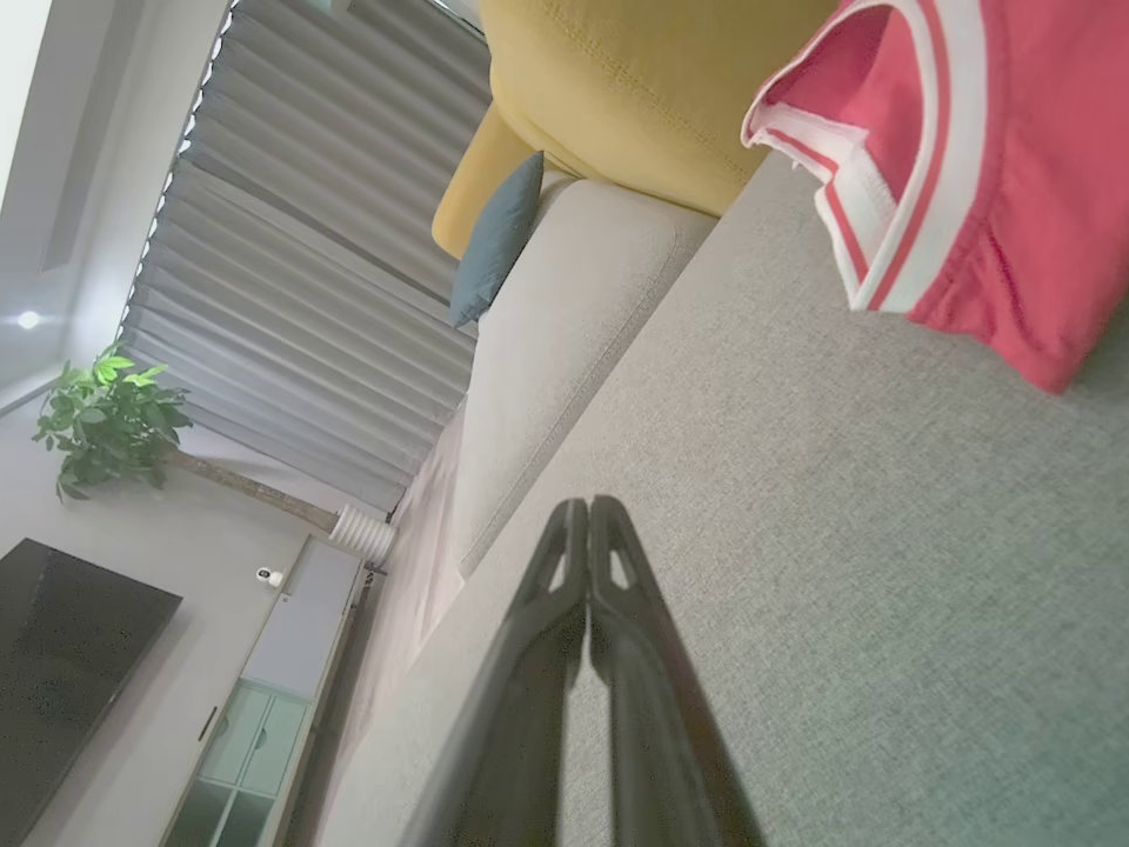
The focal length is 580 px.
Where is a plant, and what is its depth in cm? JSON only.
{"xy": [112, 424], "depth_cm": 305.2}
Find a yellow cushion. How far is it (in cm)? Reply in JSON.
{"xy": [629, 81], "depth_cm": 49.4}
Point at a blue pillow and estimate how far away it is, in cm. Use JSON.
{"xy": [499, 235], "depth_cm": 169.3}
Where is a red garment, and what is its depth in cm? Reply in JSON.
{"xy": [1063, 177], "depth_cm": 13.3}
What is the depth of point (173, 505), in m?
3.289
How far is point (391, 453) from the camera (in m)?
4.231
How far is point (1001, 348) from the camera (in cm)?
15.2
